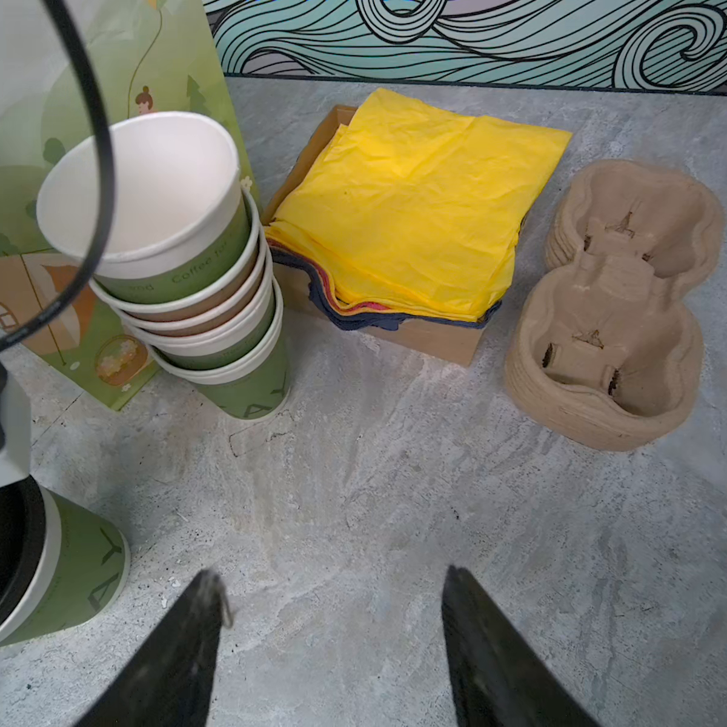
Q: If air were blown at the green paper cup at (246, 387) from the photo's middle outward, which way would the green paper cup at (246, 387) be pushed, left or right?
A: Left.
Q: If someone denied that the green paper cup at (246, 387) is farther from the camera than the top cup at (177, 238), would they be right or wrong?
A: Wrong.
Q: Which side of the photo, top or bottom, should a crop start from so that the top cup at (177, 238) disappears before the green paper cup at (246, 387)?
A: Top.
